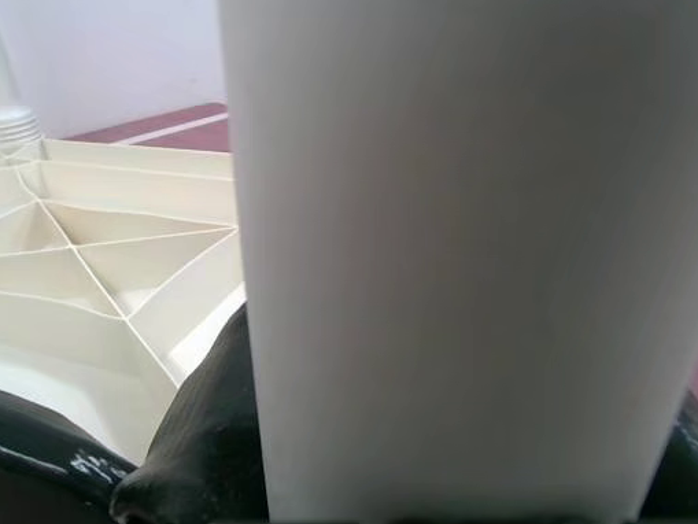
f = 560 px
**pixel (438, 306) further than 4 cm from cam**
yes

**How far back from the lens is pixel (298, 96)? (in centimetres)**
5.1 cm

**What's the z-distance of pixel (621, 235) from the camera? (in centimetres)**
5.0 cm

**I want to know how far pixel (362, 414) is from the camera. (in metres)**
0.062 m

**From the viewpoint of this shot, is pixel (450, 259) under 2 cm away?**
no

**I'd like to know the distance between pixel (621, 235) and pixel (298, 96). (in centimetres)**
3.2 cm

